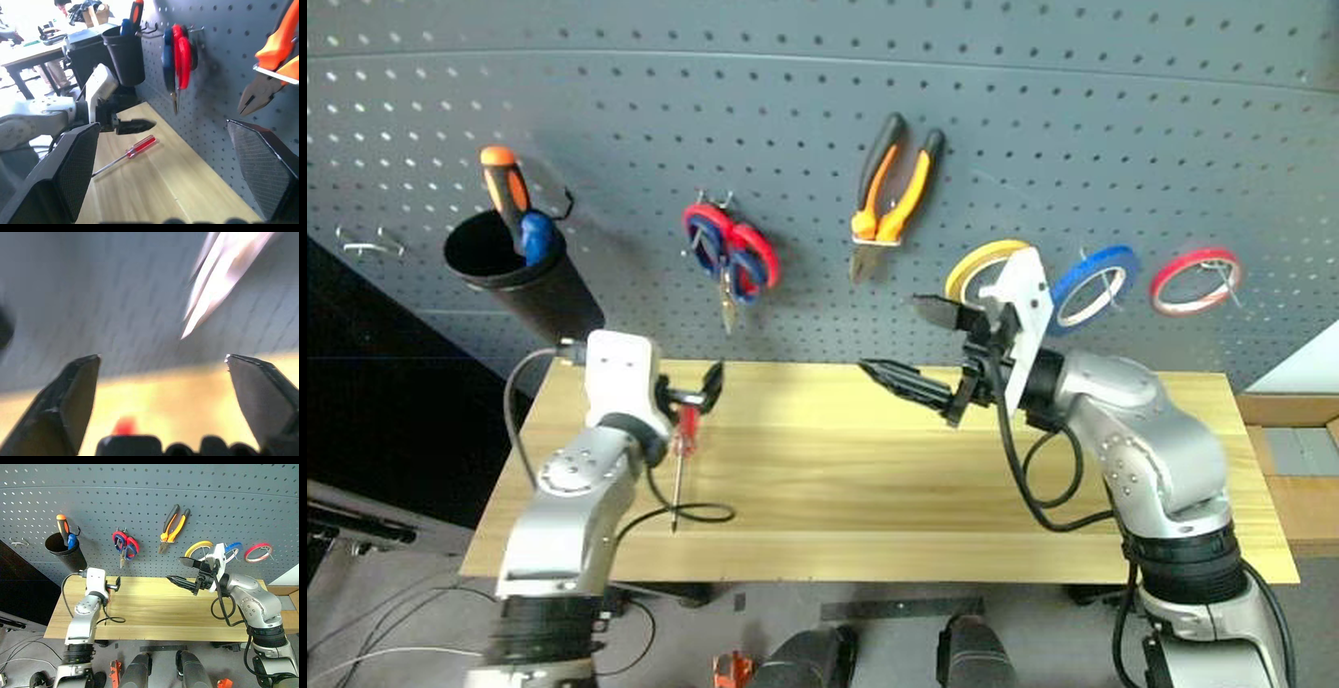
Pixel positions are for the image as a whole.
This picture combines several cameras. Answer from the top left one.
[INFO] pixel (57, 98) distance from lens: 0.30 meters
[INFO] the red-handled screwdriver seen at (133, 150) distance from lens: 0.45 meters
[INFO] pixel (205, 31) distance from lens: 0.25 meters
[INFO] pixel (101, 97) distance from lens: 0.29 meters
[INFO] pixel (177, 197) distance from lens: 0.34 meters
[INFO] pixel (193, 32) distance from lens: 0.27 meters
